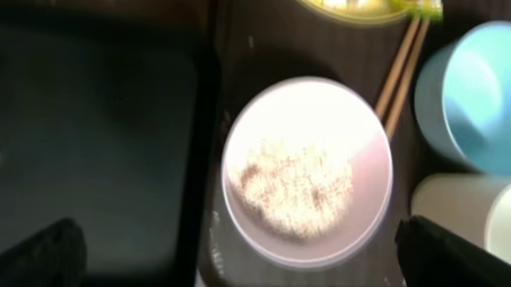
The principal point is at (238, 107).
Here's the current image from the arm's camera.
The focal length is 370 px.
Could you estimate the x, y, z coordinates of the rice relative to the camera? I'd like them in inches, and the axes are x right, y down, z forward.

(1.5, 2.1, 10.5)

